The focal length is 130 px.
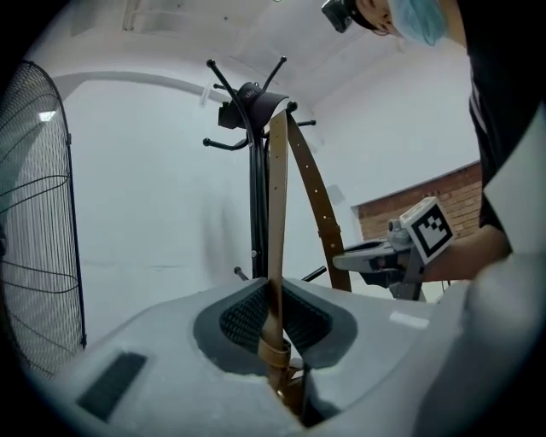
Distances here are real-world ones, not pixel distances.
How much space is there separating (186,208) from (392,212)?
173.1 cm

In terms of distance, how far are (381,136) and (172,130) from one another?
199.6cm

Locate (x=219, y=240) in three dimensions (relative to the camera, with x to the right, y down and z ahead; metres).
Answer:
(-0.243, 0.103, 0.551)

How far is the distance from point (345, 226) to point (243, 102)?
1376mm

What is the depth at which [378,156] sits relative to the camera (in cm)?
115.9

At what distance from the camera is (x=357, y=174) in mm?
1322

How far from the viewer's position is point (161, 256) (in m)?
0.39

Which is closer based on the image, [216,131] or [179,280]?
[179,280]

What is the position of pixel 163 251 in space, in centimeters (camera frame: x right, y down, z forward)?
(-42.5, 13.0, 39.9)

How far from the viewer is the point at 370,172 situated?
4.001 feet

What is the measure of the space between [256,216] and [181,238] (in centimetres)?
41.0

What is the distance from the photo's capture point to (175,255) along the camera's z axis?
422 millimetres

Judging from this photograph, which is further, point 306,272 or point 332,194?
point 332,194

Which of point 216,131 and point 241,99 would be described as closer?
point 241,99

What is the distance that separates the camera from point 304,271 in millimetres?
824

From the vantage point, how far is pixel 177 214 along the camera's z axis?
0.47 metres

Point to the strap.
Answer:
[277, 214]

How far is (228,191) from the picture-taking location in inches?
25.00
